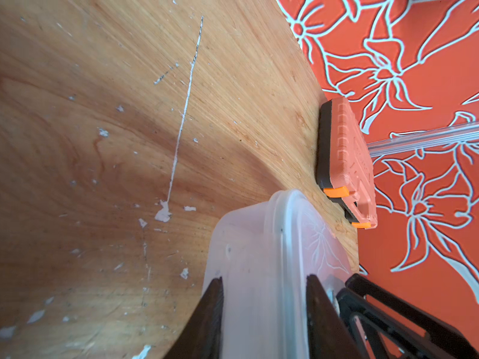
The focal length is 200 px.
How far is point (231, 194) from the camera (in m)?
0.192
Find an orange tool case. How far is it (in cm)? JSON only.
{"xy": [345, 181], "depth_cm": 33.8}
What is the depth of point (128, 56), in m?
0.133
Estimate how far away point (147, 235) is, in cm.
12.8
